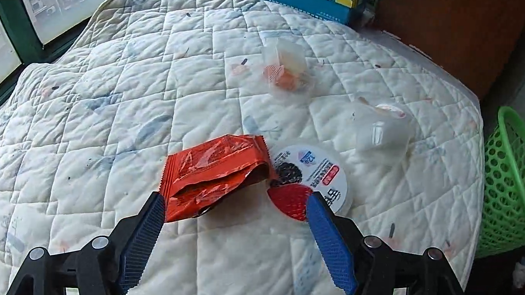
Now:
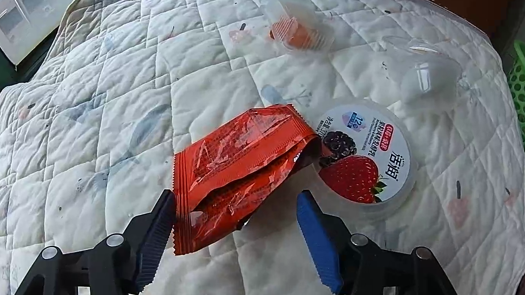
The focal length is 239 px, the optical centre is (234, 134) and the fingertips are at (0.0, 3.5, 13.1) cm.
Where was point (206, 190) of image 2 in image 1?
[183, 184]
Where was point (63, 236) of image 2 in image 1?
[67, 200]
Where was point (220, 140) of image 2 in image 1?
[202, 152]
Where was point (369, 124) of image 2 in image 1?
[319, 162]
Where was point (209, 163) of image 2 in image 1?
[190, 166]
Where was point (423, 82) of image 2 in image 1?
[376, 137]
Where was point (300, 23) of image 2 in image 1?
[286, 71]
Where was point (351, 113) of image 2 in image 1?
[306, 151]
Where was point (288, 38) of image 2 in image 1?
[275, 81]
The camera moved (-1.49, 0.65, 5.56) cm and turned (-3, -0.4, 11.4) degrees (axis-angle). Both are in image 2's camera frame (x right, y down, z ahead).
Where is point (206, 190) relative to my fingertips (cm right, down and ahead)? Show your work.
Same point in image 1: (183, 184)
Lens distortion: small
With the camera's turn undone = (183, 184) rotated by (3, 0.4, -11.4) degrees = (195, 180)
Shift in x = 195 - 206 = -11 px
Pixels from centre = 195 - 234 = -39 px
Depth = (focal length · move right - pixels from centre · move ahead) / shift = (239 · (-1.49) - (-39) · 5.56) / (-11) = (-356.11 - (-216.84)) / (-11) = -139.27 / (-11) = 12.7 cm
Right of the camera = (x - centre x) · depth / focal length = (206 - 234) · 12.7 / 239 = -1.5 cm
Down from the camera = (y - centre y) · depth / focal length = (190 - 134) · 12.7 / 239 = 3.0 cm
Offset = (right, down, depth) - fingertips = (-1.5, 3.0, 12.7) - (0.0, 3.5, 13.1) = (-1.5, -0.5, -0.4) cm
Between the fingers? yes
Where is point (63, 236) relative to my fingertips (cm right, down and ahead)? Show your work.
Same point in image 1: (67, 200)
Lens distortion: too large to triangulate
Estimated depth ≈ 14.6 cm
Right of the camera ≈ -14.1 cm
Down from the camera ≈ 8.4 cm
Offset = (right, down, depth) - fingertips = (-14.1, 8.4, 14.6) - (0.0, 3.5, 13.1) = (-14.1, 4.9, 1.5) cm
Between the fingers? no
